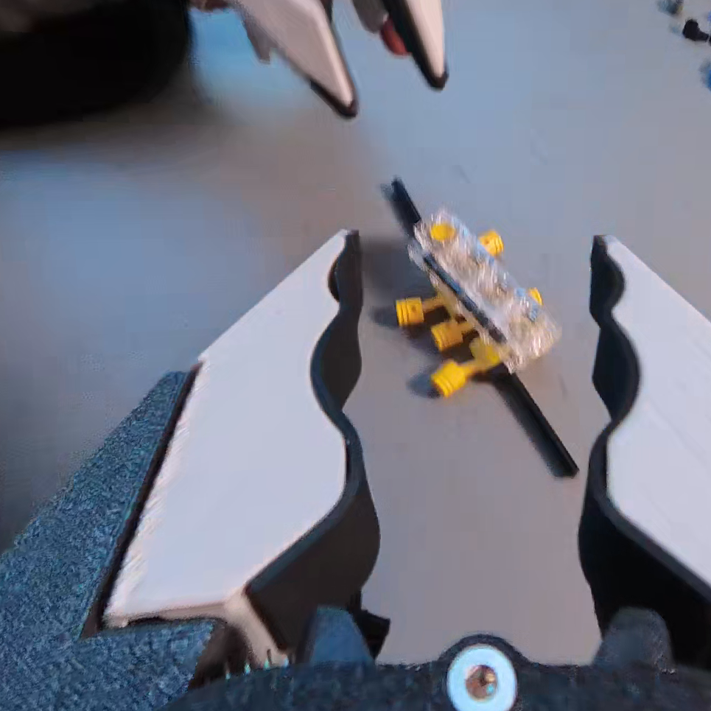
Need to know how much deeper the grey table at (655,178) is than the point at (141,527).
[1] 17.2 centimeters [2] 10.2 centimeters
1
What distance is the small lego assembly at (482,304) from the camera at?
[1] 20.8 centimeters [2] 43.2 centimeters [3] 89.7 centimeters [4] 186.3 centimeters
1
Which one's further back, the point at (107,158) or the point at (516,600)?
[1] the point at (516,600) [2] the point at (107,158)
2
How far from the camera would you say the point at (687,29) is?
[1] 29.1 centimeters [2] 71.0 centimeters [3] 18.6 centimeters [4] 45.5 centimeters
1
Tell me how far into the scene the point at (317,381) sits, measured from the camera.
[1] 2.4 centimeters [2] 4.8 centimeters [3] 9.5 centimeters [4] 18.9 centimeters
3
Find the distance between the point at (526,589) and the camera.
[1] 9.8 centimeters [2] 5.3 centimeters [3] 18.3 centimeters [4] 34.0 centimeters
3
